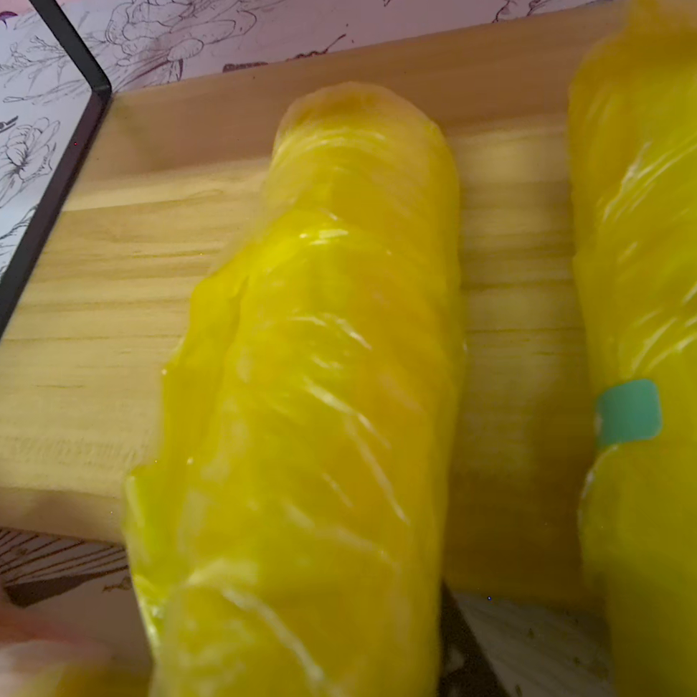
Operator: To slide the bottom board near (62, 422) toward the centre of the photo, which side of it should I push, right or left?
Robot: Left
Operator: Does the part of the bottom board near (62, 422) lie within pixel columns 0 to width / 2?
Robot: Yes
